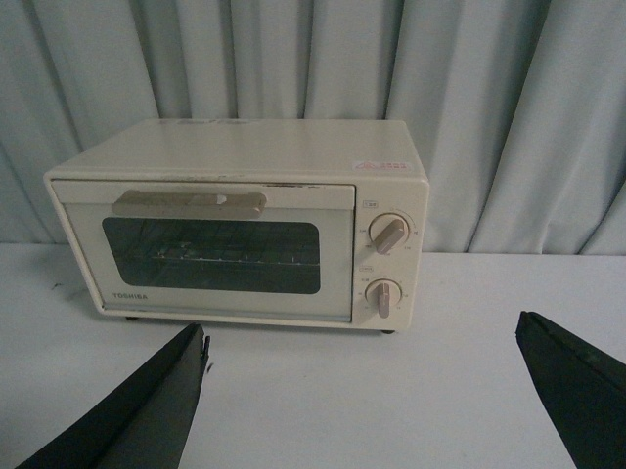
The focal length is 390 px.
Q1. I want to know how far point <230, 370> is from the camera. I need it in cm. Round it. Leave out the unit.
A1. 42

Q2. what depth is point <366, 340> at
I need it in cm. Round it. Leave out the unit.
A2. 45

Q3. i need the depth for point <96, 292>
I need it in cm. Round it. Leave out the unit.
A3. 44

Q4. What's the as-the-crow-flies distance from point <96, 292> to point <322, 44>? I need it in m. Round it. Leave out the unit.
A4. 0.39

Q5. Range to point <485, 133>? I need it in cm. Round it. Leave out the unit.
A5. 51

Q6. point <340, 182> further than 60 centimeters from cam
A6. No

